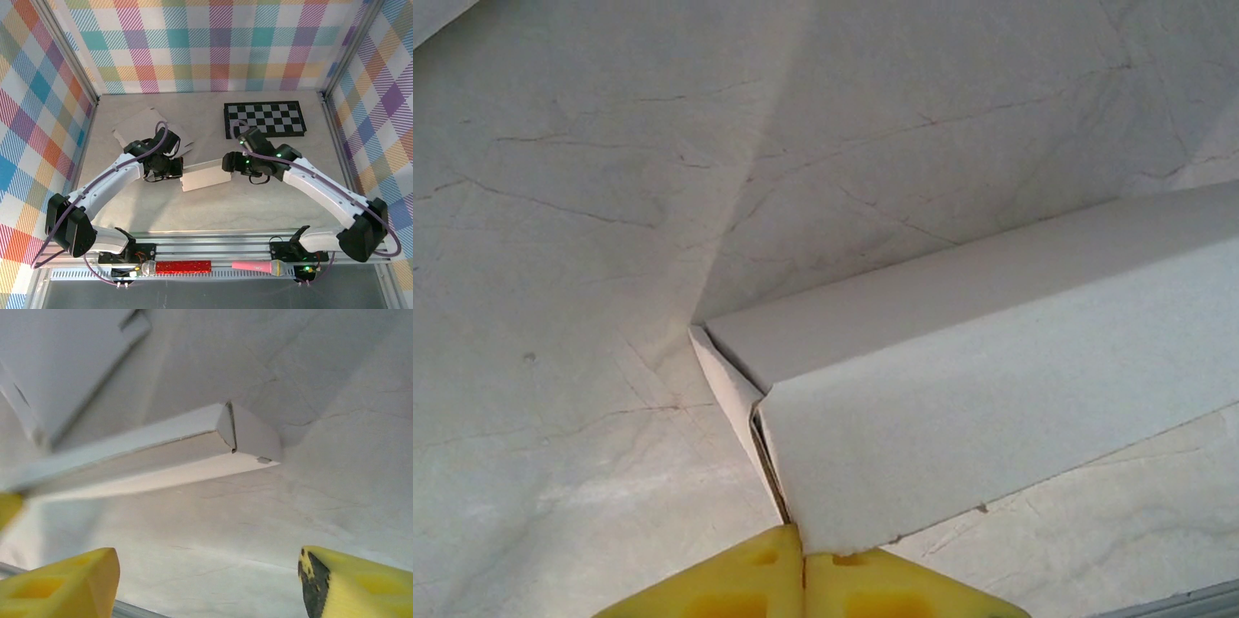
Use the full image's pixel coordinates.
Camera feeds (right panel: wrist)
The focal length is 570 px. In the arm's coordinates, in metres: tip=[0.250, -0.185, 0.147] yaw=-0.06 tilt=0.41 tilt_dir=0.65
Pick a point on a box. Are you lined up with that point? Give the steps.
Box: pixel (995, 389)
Where the gripper would land: (692, 378)
Error right in the picture ≈ 0.033 m
Error up in the picture ≈ 0.026 m
Picture right, in the arm's axes = (cos(yaw), sin(yaw)) = (cos(-0.06), sin(-0.06)) = (0.998, -0.060)
Picture up, in the arm's axes = (-sin(yaw), cos(yaw)) = (0.060, 0.998)
Move = error right × picture right + error up × picture up = 0.033 × (0.998, -0.060) + 0.026 × (0.060, 0.998) = (0.034, 0.024) m
New position = tip + move = (0.250, -0.185) + (0.034, 0.024) = (0.284, -0.161) m
Length of the move = √(0.034² + 0.024²) = 0.042 m
Lined up (within 0.02 m)? 0.042 ≥ 0.02, so no
